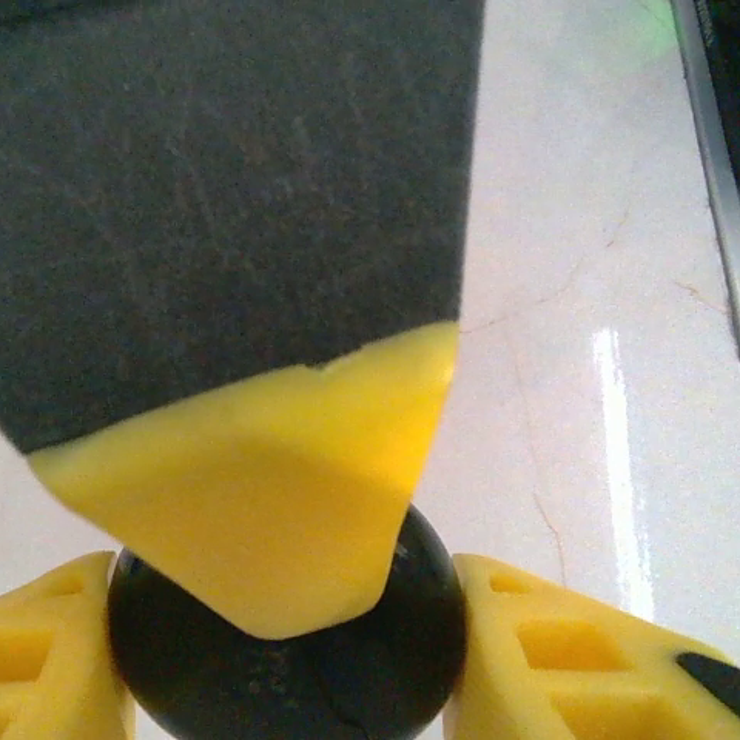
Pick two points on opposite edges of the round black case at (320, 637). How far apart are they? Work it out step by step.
Actual span: about 4.4 cm
Edges: (119, 668), (465, 616)
Apparent span = sqrt((465 - 119)^2 + (668 - 616)^2) = 350 px
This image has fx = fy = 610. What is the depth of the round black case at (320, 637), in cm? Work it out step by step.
Distance from the camera = focal length * actual span / apparent span = 610 * 4.4 / 350 = 7.7 cm
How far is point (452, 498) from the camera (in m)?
0.25
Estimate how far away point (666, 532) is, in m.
0.23
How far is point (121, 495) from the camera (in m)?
0.05
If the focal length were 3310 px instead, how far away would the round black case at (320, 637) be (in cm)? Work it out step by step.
Distance from the camera = focal length * actual span / apparent span = 3310 * 4.4 / 350 = 41.6 cm
